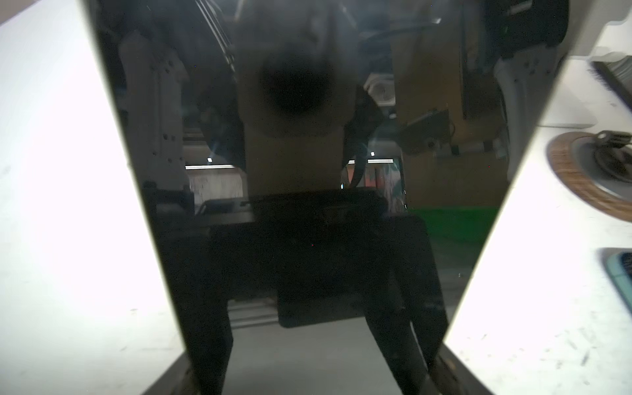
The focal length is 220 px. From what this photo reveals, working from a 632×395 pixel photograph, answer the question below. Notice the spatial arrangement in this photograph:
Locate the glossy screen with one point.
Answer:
(307, 137)

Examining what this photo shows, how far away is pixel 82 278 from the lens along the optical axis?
140mm

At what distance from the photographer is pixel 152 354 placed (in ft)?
0.400

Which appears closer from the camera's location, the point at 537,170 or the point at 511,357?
the point at 511,357

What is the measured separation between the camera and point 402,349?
61mm

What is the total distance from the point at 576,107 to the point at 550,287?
0.226 meters

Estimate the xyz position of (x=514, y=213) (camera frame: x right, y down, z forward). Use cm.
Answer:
(16.5, 1.6, 18.3)

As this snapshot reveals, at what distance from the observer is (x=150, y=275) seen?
14.2 cm

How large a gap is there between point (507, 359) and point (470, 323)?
23 mm

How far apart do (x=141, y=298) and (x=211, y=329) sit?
108 millimetres

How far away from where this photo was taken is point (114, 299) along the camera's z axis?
0.135 metres

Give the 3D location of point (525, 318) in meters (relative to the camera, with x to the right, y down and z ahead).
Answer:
(0.135, 0.075, 0.141)

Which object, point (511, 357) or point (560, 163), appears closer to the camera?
point (511, 357)

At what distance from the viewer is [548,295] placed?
15.0cm

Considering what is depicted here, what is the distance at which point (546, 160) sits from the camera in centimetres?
21.4

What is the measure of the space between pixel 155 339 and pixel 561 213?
0.307m

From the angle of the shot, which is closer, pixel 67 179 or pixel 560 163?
pixel 67 179

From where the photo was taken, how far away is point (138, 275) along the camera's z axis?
14.2 centimetres
